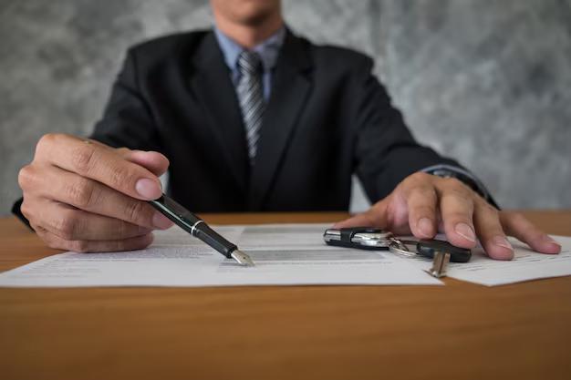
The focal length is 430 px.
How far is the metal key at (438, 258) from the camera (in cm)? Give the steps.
Endpoints: (393, 237), (465, 262)
Actual span ≈ 6.9 cm
Span in the image = sqrt((465 - 393)^2 + (262 - 237)^2) = 76 px
Distance from the camera = focal length * actual span / span in the image = 430 * 6.9 / 76 = 39.0 cm
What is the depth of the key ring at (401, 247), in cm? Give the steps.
Endpoints: (389, 248), (417, 254)
Actual span ≈ 3.0 cm
Span in the image = sqrt((417 - 389)^2 + (254 - 248)^2) = 29 px
Distance from the camera = focal length * actual span / span in the image = 430 * 3.0 / 29 = 44.5 cm
